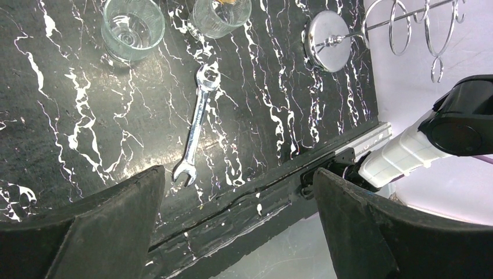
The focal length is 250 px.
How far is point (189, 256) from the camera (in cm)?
47.9
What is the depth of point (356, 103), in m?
0.695
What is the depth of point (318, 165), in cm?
63.3
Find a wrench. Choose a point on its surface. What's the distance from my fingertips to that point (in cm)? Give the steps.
Where the fingertips would meet: at (237, 171), depth ≈ 14.9 cm
Wrench: at (207, 75), depth ≈ 46.4 cm
Ahead = object depth − fingertip depth = 46.4 − 14.9 = 31.5 cm
Right of the fingertips ≈ -6.1 cm
Down from the fingertips ≈ -14.0 cm
Straight-line distance = √(ahead² + right² + down²) = √(31.5² + (-6.1)² + (-14.0)²) = 35.0 cm
